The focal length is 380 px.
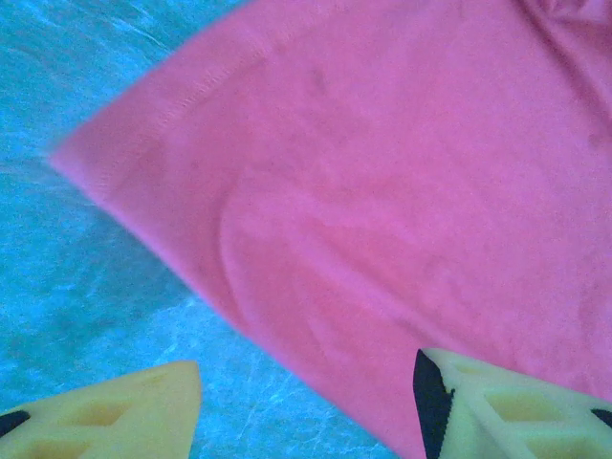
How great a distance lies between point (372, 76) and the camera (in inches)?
7.79

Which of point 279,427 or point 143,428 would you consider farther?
point 279,427

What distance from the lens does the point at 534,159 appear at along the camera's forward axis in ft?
0.843

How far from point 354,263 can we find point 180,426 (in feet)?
0.454

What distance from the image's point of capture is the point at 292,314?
7.60 inches

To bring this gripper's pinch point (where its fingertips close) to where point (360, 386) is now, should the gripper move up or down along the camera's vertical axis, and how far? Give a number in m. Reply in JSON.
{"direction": "down", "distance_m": 0.055}

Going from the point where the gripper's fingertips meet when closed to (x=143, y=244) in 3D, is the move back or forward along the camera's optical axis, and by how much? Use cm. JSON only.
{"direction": "forward", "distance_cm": 6.7}

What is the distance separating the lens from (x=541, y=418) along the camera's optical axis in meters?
0.066

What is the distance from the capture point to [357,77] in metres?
0.194

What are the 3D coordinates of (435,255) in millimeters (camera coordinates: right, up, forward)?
(82, -15, 229)

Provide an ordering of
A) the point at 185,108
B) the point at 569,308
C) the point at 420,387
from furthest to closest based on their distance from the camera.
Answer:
the point at 569,308 → the point at 185,108 → the point at 420,387

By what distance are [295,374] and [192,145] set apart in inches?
4.96

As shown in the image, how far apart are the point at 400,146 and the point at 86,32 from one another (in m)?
0.156

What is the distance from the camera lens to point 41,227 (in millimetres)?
145

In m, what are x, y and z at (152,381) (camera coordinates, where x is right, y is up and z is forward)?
(-0.031, -0.031, 0.078)

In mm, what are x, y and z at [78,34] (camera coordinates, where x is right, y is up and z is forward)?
(-85, 75, 143)

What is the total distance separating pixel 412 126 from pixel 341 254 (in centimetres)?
8.3

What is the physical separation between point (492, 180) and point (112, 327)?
0.233 metres

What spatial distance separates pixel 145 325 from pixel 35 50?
116 millimetres

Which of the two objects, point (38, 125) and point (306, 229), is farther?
point (306, 229)

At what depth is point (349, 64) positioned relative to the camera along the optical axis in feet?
0.629

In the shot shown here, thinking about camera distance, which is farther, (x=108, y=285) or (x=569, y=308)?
(x=569, y=308)

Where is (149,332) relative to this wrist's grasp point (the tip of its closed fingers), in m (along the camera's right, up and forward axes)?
(-0.068, -0.010, 0.071)

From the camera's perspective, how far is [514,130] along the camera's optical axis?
9.70 inches

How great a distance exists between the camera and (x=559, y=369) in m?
0.295

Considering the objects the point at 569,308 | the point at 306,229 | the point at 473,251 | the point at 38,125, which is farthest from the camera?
the point at 569,308

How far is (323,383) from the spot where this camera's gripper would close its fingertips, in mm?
123
